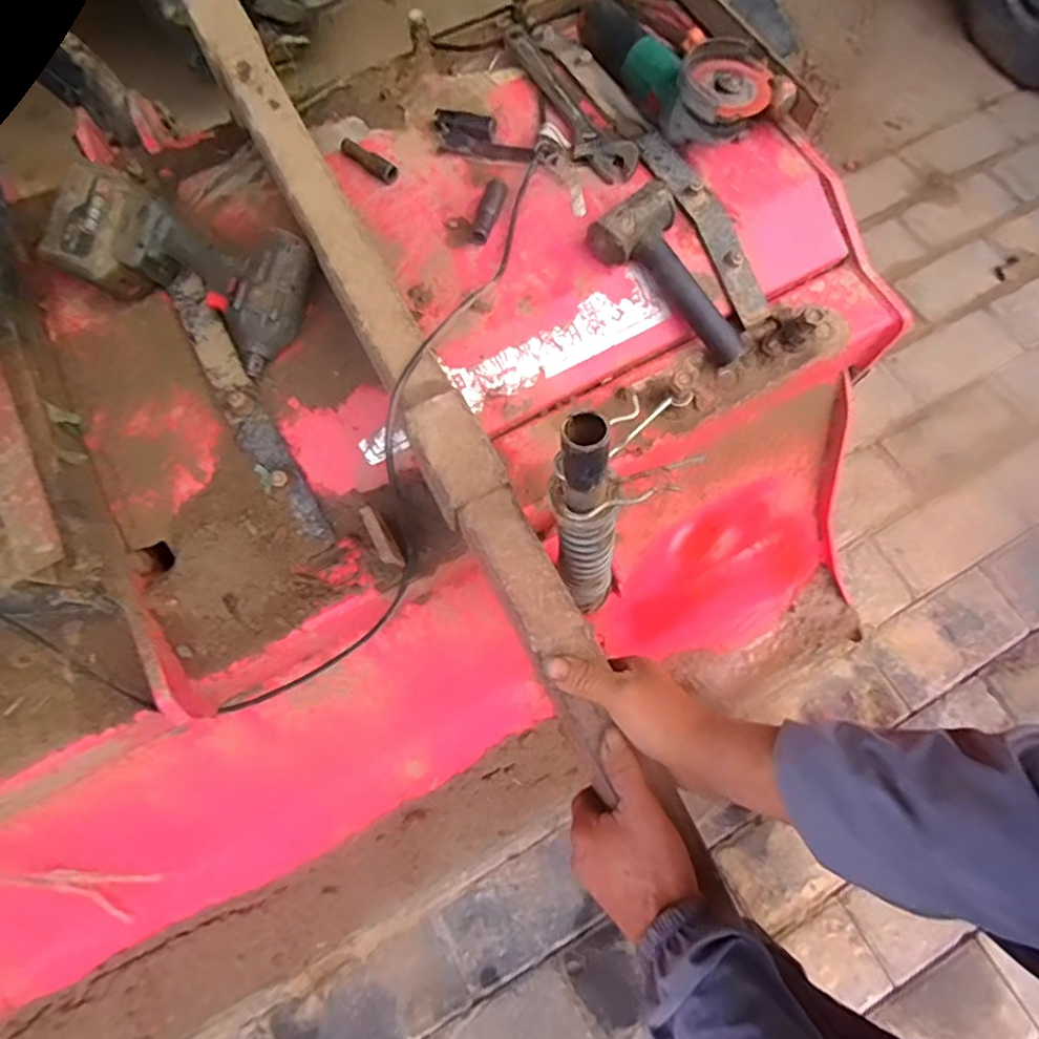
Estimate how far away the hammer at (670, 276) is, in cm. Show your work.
Opposite edges: (618, 204), (732, 364)
Physical span across the line of sight ≈ 22.1 cm
Span in the image = √((732 - 618)² + (364 - 204)²) = 196 px
Focal length ≈ 600 px
Depth = focal length × physical span / span in the image = 600 × 22.1 / 196 = 67.7 cm
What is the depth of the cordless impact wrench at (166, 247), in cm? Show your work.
Opposite edges: (62, 185), (301, 321)
Physical span across the line of sight ≈ 28.8 cm
Span in the image = √((301 - 62)² + (321 - 185)²) = 275 px
Depth = focal length × physical span / span in the image = 600 × 28.8 / 275 = 62.8 cm
